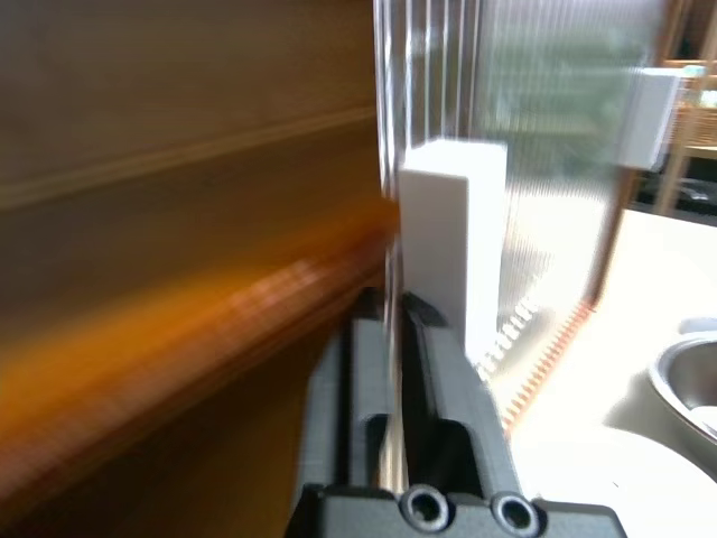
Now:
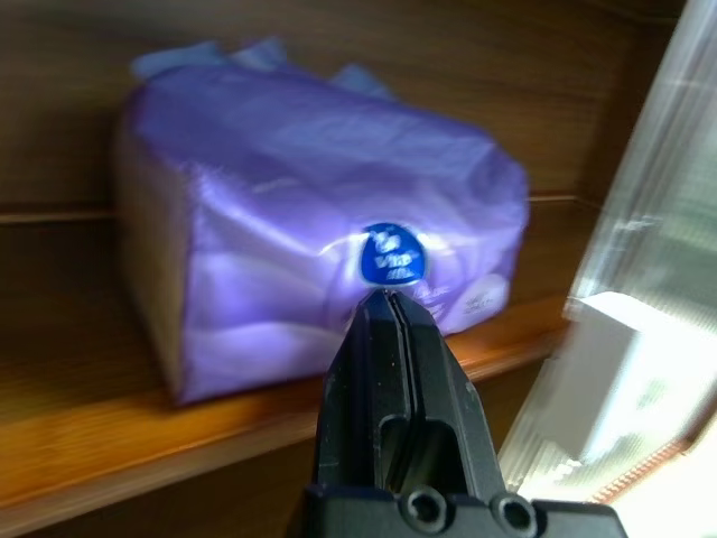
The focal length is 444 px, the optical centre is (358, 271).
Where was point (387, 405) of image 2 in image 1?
on the gripper
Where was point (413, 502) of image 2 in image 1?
on the gripper
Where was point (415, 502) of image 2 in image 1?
on the gripper
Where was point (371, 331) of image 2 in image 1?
on the gripper
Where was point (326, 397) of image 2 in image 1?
on the gripper
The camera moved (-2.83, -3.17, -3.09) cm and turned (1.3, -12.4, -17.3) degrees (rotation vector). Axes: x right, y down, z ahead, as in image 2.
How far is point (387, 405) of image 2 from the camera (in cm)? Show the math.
Match in image 1: it moves with the camera, so can't triangulate
Estimated depth ≈ 7.0 cm
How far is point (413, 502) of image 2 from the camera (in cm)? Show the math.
Match in image 1: it moves with the camera, so can't triangulate
Estimated depth ≈ 5.7 cm
